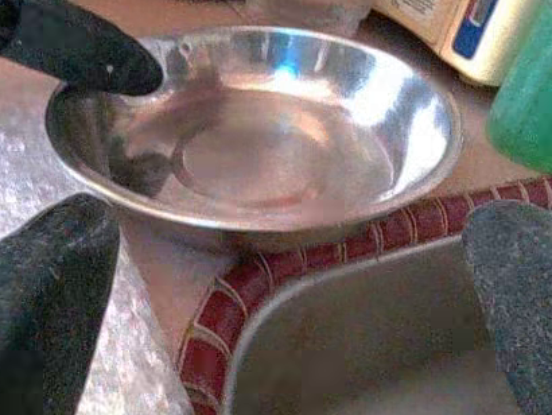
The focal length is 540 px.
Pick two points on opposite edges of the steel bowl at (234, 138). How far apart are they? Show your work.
Actual size ≈ 15.5 cm
Endpoints: (50, 138), (461, 138)
Size in pixels = 461 - 50 = 411 px
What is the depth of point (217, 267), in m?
0.200
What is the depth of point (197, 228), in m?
0.174
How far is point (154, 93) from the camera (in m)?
0.260
